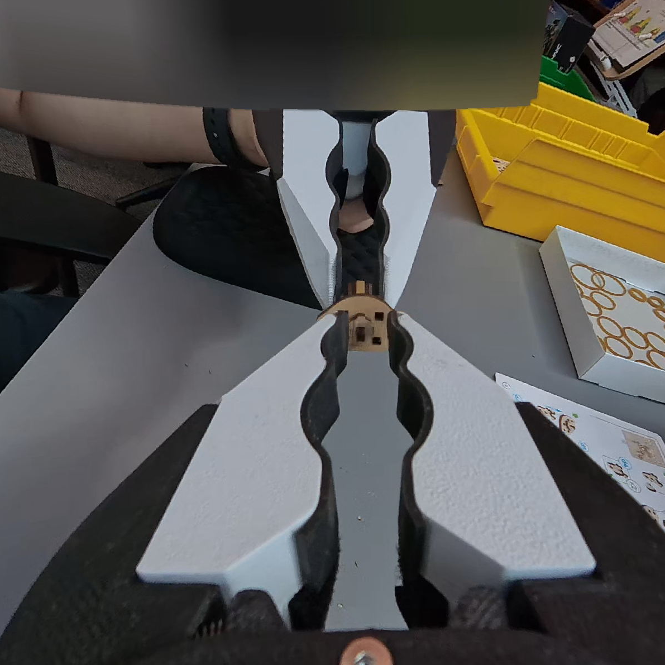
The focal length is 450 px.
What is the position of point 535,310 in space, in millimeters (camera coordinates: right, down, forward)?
(188, -21, 397)

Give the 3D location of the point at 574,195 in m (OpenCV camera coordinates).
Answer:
(0.249, -0.140, 0.441)

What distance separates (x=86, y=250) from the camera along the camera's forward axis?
460 millimetres

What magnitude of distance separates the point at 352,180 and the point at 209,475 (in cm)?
19.9

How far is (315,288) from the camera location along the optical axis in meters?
0.184

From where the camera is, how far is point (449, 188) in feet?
1.707

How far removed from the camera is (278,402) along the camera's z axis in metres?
0.096

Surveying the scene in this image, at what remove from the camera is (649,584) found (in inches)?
2.22

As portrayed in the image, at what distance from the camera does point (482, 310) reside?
0.376 meters

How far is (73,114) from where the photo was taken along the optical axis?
356 mm

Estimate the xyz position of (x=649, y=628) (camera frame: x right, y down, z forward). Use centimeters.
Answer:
(4.0, 3.7, 5.2)

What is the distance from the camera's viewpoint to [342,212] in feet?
0.875

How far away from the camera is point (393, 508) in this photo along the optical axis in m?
0.237
